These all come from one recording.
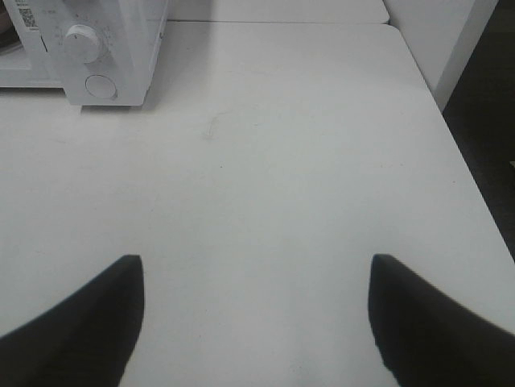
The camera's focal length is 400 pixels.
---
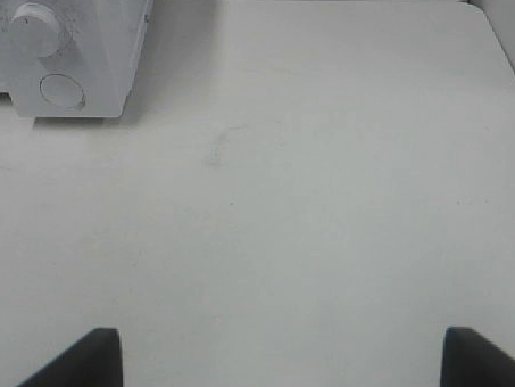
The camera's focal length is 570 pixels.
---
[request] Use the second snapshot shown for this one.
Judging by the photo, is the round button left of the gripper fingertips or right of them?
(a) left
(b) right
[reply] a
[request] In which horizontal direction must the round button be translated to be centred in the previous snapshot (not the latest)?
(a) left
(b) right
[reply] b
